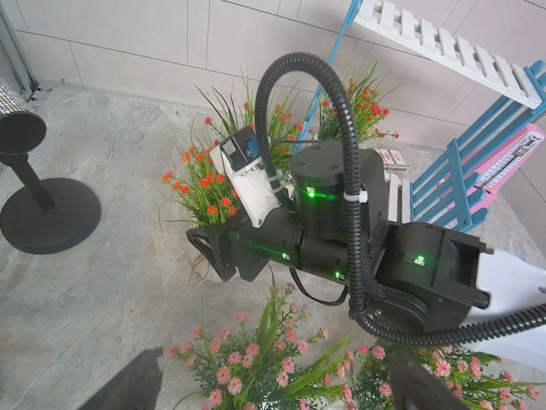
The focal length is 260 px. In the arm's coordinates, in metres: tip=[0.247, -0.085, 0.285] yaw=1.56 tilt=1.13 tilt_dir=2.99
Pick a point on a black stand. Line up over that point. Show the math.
Black stand: at (50, 214)
Where the gripper would land: (229, 385)
Offset right in the image ≈ -0.247 m
Offset up in the image ≈ 0.190 m
Image right, in the arm's axes = (cos(yaw), sin(yaw)) = (cos(1.56), sin(1.56)) = (0.011, 1.000)
Image up, in the arm's axes = (-sin(yaw), cos(yaw)) = (-1.000, 0.011)
Move = offset right × image right + offset up × image up = -0.247 × (0.011, 1.000) + 0.190 × (-1.000, 0.011) = (-0.193, -0.245) m
New position = tip + move = (0.247, -0.085) + (-0.193, -0.245) = (0.054, -0.330) m
Length of the move = √((-0.193)² + (-0.245)²) = 0.312 m
Lined up before moving (within 0.02 m)? 0.312 ≥ 0.02, so no
